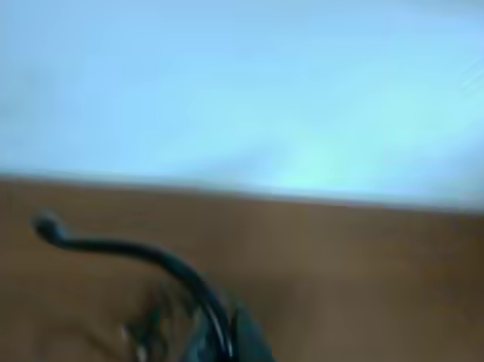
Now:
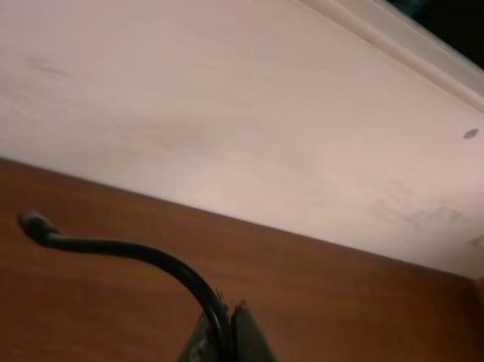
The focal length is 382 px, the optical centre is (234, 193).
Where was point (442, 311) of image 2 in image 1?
out of view
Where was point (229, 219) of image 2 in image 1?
[257, 197]
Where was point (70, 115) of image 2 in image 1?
[68, 123]
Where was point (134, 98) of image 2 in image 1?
[119, 92]
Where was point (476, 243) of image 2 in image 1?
out of view
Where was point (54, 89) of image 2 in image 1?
[45, 101]
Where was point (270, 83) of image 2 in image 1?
[246, 41]
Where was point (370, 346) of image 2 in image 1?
[439, 305]
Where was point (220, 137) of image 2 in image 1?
[217, 112]
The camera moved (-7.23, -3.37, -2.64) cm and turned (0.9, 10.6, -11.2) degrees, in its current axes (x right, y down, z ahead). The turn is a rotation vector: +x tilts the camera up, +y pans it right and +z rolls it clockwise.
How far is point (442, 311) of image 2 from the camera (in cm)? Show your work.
In image 1: out of view, so can't triangulate
Estimated depth ≈ 86.3 cm
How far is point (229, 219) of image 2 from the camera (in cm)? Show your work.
In image 1: (257, 197)
Lens distortion: small
Corrected for the turn = (257, 197) rotated by (-0.9, -10.6, 11.2) degrees = (185, 201)
Shift in x = 185 − 229 = -44 px
Pixels from centre = 185 − 234 = -49 px
Depth = (focal length × move right − pixels from centre × move ahead) / shift = (382 × (-7.23) − (-49) × (-2.64)) / (-44) = (-2761.86 − 129.36) / (-44) = -2891.22 / (-44) = 65.7 cm
